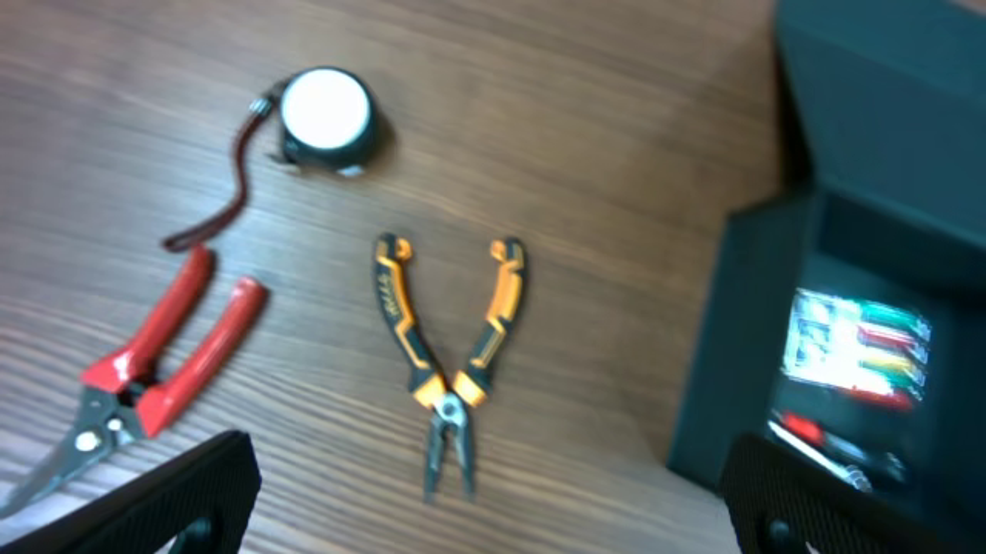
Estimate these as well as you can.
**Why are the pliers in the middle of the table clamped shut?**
They aren't; their handles are spread open.

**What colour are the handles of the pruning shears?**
Red

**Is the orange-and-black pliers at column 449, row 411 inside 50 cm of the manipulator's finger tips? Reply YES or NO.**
YES

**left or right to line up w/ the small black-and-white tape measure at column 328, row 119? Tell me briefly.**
Left, no doubt.

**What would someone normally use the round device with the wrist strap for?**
It's a tape measure, used for measuring lengths.

